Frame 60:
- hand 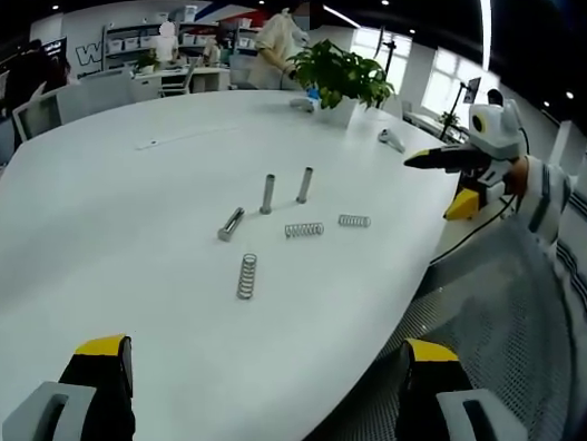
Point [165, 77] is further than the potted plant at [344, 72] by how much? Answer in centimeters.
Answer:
163.0 cm
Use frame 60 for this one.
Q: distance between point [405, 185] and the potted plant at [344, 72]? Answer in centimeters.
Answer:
45.8 cm
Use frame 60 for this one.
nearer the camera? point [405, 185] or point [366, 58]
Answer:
point [405, 185]
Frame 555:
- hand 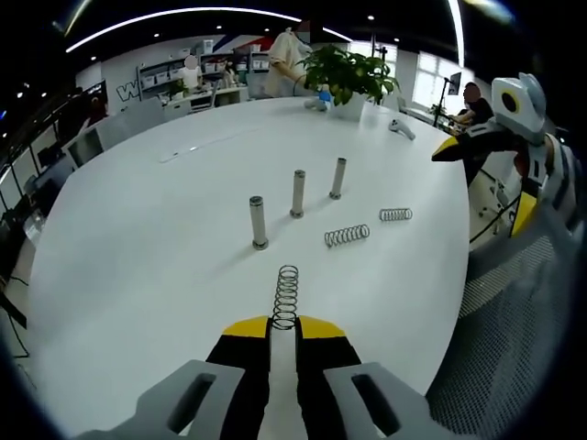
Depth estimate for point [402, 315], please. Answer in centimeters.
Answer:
14.6 cm
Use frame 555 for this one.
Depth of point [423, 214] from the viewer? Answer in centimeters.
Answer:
25.5 cm
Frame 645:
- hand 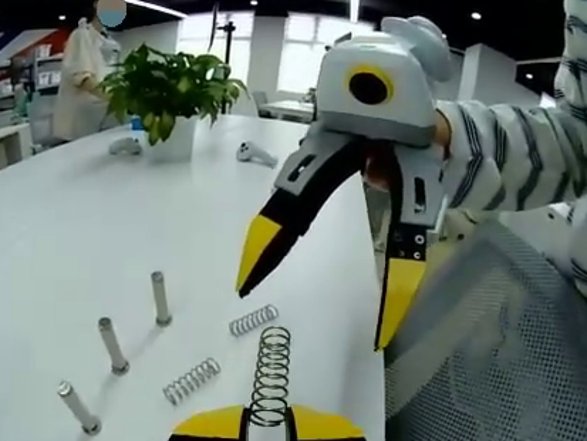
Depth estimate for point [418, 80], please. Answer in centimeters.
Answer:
14.5 cm
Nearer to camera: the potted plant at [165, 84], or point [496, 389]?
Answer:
point [496, 389]
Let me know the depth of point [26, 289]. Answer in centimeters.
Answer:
26.0 cm
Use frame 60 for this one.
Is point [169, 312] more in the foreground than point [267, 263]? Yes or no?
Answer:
yes
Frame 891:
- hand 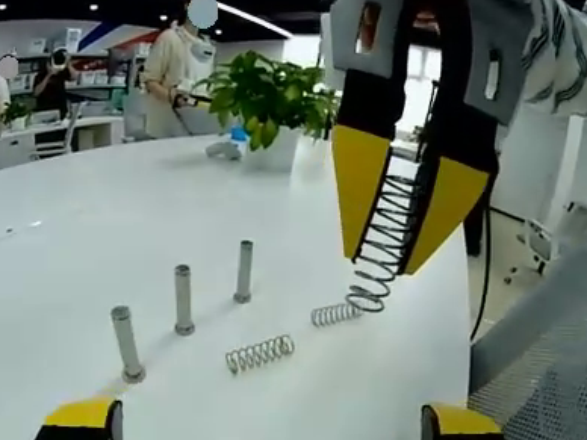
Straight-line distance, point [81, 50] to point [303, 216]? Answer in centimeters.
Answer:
648.9 cm
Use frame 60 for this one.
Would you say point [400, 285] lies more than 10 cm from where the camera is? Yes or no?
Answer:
yes
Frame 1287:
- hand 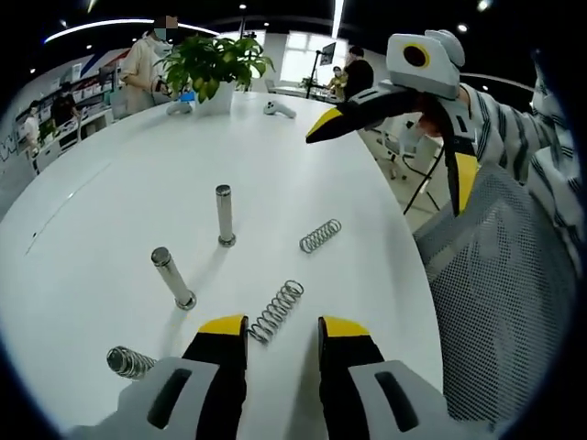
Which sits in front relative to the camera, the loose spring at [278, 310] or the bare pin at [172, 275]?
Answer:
the bare pin
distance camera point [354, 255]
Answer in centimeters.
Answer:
18.9 cm
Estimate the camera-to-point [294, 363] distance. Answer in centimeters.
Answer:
10.8 cm
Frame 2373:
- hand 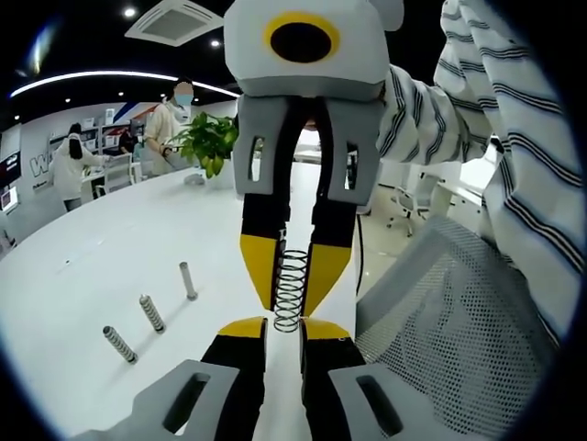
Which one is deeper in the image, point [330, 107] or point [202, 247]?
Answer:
point [202, 247]
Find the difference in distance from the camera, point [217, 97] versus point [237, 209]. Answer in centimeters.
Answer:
436.2 cm
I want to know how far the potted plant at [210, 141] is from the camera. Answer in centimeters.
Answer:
62.9 cm
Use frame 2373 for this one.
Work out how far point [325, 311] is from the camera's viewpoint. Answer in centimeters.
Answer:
24.5 cm
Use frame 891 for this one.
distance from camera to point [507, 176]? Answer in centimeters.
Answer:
458.5 cm
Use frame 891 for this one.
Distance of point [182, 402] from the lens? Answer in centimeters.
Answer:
17.3 cm
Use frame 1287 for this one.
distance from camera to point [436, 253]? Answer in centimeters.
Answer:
20.9 cm
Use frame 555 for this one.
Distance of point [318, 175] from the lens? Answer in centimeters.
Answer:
31.4 cm
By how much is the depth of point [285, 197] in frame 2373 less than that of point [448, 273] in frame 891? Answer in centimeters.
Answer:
32.1 cm
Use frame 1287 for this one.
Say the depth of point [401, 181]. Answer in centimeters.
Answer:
240.3 cm
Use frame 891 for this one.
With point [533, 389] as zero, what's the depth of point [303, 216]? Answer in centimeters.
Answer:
36.7 cm
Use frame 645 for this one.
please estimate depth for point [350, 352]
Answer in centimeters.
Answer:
27.3 cm
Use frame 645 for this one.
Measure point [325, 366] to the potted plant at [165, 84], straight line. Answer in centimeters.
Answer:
69.3 cm
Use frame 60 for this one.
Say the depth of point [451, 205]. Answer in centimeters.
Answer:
21.6 cm
